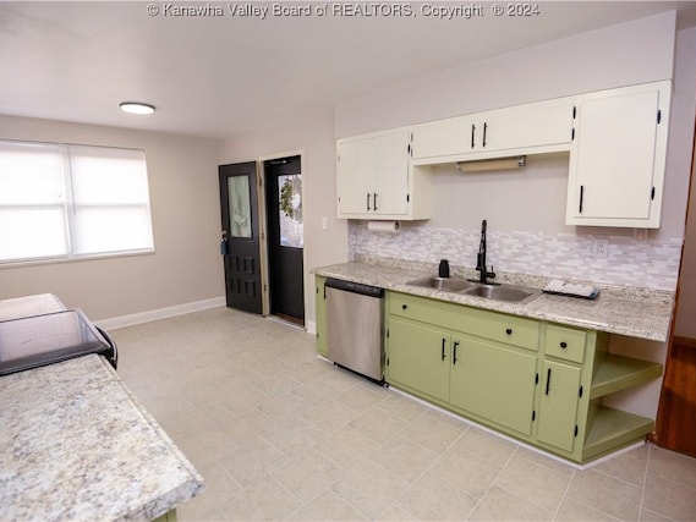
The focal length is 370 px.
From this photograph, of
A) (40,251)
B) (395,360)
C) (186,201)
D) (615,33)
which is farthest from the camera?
(186,201)

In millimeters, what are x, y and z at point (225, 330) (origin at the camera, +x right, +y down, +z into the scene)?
(-1485, 844, 4458)

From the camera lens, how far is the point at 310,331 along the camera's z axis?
432cm

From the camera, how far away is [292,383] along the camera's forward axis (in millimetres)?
3126

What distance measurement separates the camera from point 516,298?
2.62 m

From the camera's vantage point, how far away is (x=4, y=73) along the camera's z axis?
8.47ft

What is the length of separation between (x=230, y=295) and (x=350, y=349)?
9.39 ft

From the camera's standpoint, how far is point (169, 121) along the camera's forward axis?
4.12 metres

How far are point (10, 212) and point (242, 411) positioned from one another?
3325mm

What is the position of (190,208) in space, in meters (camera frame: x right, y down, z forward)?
(-2.20, -0.73, 5.11)

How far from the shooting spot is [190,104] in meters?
3.45

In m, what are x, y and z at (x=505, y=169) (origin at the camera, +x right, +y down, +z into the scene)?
(1.09, -0.64, 2.59)

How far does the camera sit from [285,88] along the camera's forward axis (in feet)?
10.1

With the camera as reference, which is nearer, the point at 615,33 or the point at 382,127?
the point at 615,33

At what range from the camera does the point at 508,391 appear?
228 centimetres

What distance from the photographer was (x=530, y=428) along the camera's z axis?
2.22 meters

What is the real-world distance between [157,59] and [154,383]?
8.22ft

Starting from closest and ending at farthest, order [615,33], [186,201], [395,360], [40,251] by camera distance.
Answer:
[615,33] < [395,360] < [40,251] < [186,201]

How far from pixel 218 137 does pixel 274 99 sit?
7.00ft

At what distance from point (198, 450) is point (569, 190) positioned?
277 centimetres

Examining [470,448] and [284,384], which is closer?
[470,448]

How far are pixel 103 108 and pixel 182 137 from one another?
145cm

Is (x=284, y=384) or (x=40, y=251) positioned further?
(x=40, y=251)
